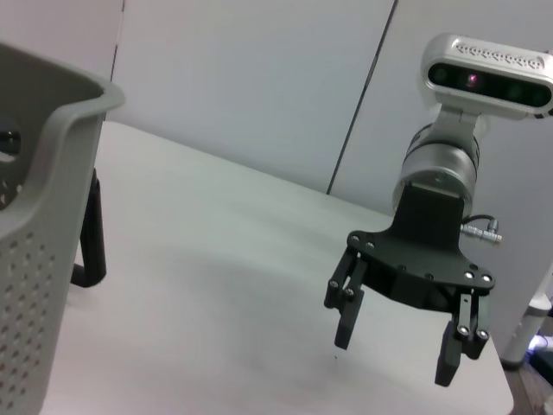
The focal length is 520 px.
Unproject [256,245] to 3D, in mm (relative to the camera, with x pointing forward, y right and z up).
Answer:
(585, -16, -40)

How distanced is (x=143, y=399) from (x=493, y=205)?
0.658 metres

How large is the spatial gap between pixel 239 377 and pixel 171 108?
0.544 meters

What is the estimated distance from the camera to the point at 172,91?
2.682 feet

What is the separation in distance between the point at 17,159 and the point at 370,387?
30.1cm

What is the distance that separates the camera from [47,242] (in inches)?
8.92

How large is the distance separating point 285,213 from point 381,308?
0.206m

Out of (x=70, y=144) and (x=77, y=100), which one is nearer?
(x=70, y=144)

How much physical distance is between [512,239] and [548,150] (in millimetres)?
152

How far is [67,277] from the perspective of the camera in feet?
0.876

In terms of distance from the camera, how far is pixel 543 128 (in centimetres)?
75.8

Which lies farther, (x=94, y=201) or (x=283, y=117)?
(x=283, y=117)

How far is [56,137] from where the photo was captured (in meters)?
0.198

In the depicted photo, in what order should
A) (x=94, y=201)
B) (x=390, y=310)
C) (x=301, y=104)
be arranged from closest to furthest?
(x=94, y=201) → (x=390, y=310) → (x=301, y=104)

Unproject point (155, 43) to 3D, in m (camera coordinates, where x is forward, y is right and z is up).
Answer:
(0.790, -0.172, 0.249)

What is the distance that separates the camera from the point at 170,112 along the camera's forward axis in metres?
0.833

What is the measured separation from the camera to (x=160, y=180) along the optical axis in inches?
26.75

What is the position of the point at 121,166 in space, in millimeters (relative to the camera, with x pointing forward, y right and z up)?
(685, -194, 57)

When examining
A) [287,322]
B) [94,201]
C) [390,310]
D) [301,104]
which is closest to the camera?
[94,201]

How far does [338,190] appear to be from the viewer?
0.837m

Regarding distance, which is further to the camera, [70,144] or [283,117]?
[283,117]

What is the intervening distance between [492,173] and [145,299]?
1.923 feet

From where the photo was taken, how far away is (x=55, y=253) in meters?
0.242
